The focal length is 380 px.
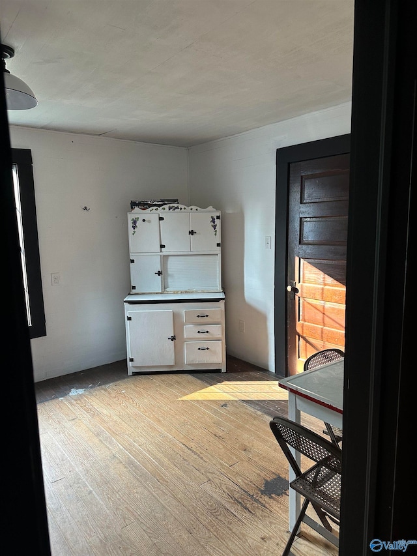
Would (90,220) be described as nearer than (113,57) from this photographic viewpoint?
No

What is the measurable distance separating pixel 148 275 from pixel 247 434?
6.31 feet

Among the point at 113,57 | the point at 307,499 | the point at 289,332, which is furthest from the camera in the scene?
the point at 289,332

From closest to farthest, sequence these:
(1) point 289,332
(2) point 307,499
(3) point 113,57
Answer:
(2) point 307,499
(3) point 113,57
(1) point 289,332

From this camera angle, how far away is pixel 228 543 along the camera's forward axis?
1841mm

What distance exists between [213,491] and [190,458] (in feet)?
1.10

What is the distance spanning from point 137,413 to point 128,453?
1.70ft

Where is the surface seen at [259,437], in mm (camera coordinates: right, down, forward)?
(359, 1117, 2703)

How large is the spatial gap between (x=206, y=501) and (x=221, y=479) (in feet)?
0.65

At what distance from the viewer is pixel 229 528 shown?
193 cm

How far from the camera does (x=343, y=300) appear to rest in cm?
311

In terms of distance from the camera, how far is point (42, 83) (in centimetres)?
233

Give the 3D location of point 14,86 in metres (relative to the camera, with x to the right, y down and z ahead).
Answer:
(-0.95, -0.93, 1.88)

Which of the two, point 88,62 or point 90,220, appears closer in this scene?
point 88,62

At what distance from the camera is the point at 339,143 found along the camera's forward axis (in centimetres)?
297

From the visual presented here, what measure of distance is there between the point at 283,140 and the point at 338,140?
0.59 meters

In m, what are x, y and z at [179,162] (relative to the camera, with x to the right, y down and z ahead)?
(-0.34, -1.35, 4.52)

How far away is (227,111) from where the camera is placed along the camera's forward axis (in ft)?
10.0

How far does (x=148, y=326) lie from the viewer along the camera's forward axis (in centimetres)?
375

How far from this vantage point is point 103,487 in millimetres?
2248

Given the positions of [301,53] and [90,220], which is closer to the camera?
[301,53]

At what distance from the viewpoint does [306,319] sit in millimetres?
3412

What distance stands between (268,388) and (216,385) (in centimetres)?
47
